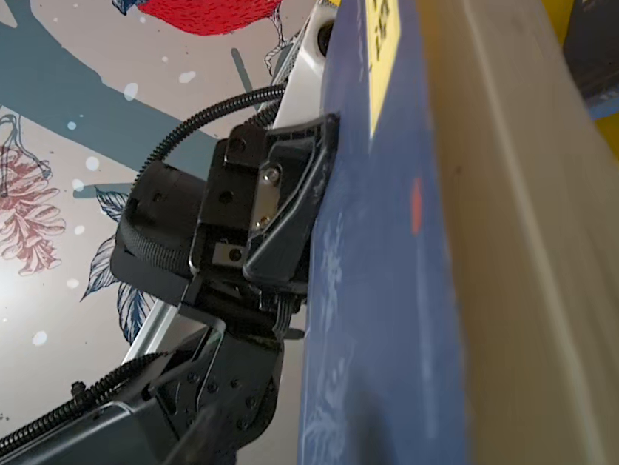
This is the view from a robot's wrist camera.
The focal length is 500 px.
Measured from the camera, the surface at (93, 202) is 70 centimeters away.
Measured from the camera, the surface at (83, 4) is 69 centimeters away.
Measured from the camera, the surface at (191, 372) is 32 centimeters away.
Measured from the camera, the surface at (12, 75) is 69 centimeters away.
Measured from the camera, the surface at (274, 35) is 71 centimeters away.
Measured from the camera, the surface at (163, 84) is 70 centimeters away.
